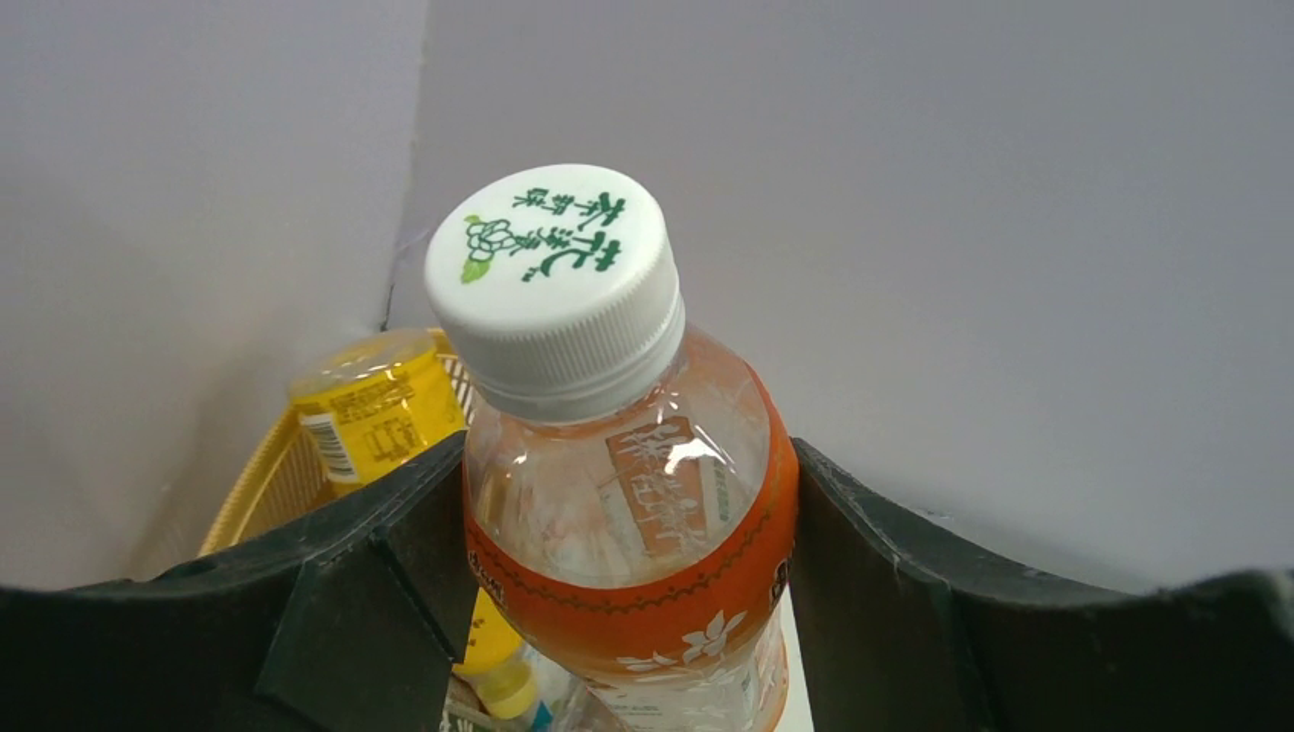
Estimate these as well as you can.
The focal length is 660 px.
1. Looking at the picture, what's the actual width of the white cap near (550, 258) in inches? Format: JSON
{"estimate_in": 1.3}
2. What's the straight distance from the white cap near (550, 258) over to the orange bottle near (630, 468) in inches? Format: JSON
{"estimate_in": 1.4}
